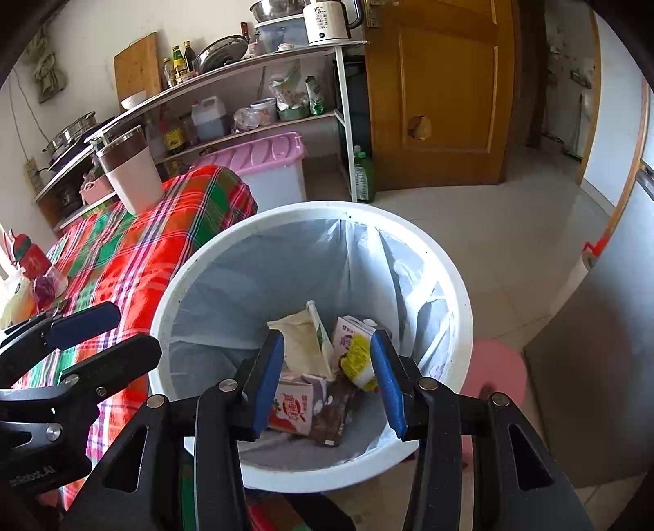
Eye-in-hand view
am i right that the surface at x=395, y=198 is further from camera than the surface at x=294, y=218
yes
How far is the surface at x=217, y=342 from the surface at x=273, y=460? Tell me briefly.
Around 13.5 centimetres.
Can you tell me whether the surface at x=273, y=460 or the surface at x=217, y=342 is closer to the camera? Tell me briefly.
the surface at x=273, y=460
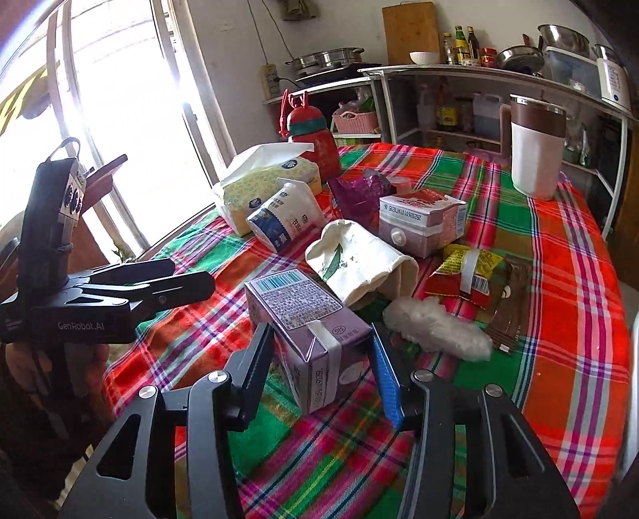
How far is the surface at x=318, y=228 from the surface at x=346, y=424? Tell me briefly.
Around 20.2 centimetres.
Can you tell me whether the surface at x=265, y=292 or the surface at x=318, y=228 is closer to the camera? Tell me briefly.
the surface at x=265, y=292
